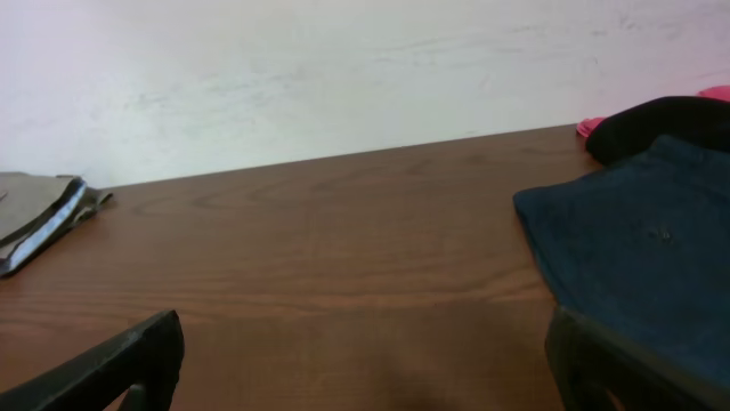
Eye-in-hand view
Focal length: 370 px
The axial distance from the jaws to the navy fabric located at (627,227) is 23.3 centimetres.
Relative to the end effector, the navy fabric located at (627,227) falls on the right.
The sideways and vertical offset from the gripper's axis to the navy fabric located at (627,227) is 24.8 centimetres right and 9.1 centimetres down.
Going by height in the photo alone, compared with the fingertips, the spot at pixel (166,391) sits lower.
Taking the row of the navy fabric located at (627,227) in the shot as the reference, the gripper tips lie below it.
